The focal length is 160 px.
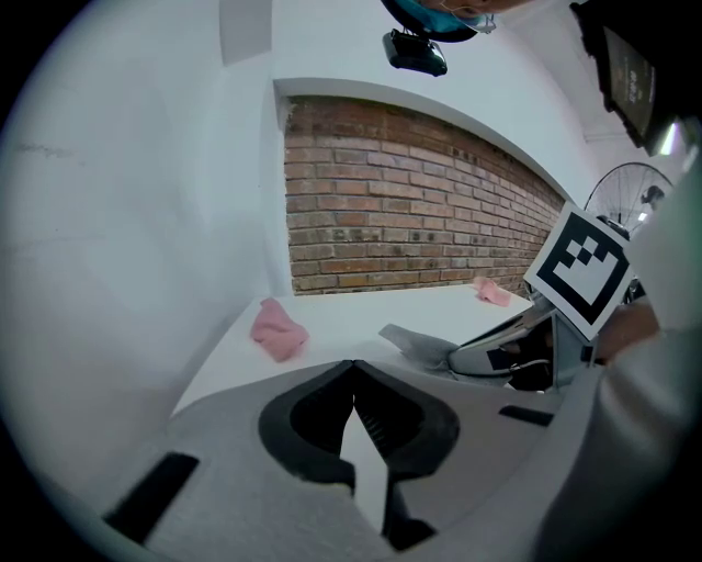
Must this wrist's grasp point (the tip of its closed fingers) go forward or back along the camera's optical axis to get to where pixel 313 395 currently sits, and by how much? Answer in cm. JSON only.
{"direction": "back", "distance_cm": 4.6}

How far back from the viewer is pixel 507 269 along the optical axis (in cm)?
84.9

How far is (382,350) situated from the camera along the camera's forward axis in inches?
9.24

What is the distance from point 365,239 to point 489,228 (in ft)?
2.35

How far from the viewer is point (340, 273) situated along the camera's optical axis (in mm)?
639

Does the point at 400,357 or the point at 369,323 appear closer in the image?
the point at 400,357

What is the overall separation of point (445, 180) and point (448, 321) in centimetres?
64.9

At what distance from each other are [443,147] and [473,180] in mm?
225

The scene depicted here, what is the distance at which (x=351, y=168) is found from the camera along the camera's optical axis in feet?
1.75

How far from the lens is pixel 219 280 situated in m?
0.36

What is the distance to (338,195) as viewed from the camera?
0.56 meters

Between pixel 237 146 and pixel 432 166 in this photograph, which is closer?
pixel 237 146

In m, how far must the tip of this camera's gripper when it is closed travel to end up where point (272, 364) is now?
0.16

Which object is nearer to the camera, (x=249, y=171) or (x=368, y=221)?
(x=249, y=171)

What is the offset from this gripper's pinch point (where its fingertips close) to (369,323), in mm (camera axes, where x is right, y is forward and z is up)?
(23, 196, -26)

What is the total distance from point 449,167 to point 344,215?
537 millimetres

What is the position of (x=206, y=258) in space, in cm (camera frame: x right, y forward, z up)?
(-35.3, 32.3, 5.5)

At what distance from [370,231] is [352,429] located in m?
0.59

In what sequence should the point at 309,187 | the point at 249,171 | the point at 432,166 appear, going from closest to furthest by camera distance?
the point at 249,171, the point at 309,187, the point at 432,166

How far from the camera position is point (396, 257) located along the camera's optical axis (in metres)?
0.67

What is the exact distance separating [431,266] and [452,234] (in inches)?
7.28

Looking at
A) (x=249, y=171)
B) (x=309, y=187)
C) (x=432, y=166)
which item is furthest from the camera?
(x=432, y=166)

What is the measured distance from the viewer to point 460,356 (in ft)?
0.52

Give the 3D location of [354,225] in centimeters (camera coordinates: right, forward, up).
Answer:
(0.8, 59.7, 20.7)

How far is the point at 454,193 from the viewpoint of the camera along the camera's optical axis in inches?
25.10

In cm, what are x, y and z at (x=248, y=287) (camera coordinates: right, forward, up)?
(-27.0, 38.8, -1.5)

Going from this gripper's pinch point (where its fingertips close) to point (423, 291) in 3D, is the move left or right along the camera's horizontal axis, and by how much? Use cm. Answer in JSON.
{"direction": "right", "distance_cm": 19.8}
